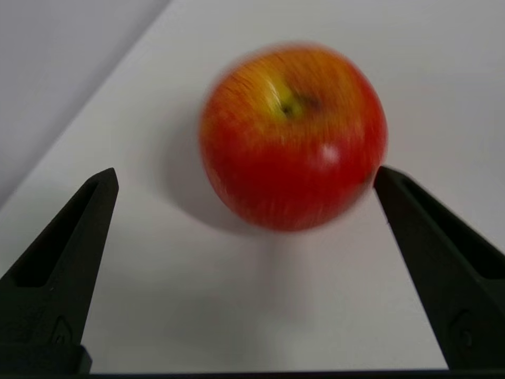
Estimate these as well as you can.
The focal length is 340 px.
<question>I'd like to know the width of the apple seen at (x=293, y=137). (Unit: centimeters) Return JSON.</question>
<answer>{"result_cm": 8.1}</answer>
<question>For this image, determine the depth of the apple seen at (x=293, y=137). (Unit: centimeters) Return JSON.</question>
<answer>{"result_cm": 13.4}</answer>
